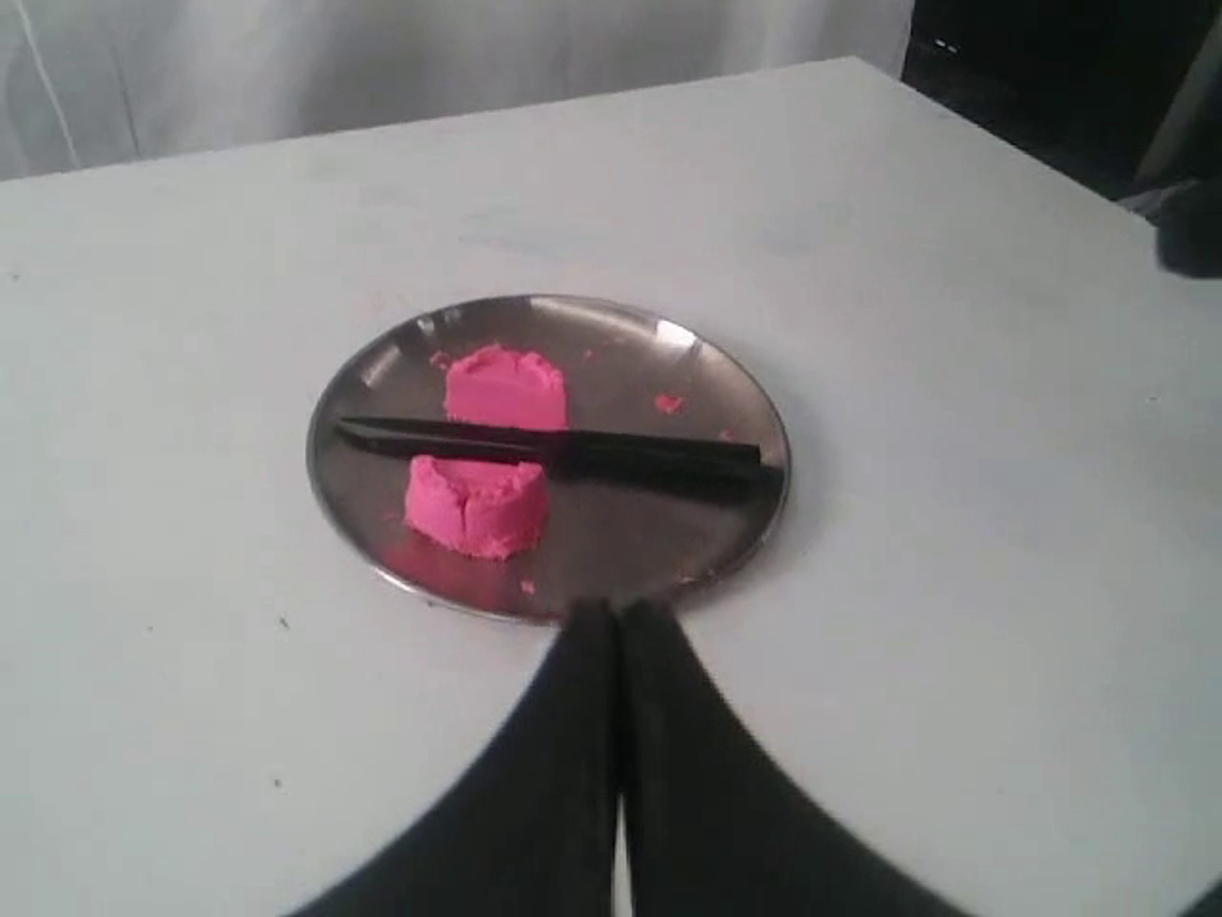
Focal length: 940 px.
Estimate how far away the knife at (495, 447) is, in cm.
51.0
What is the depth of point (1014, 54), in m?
2.778
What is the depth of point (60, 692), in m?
0.386
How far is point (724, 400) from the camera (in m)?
0.564
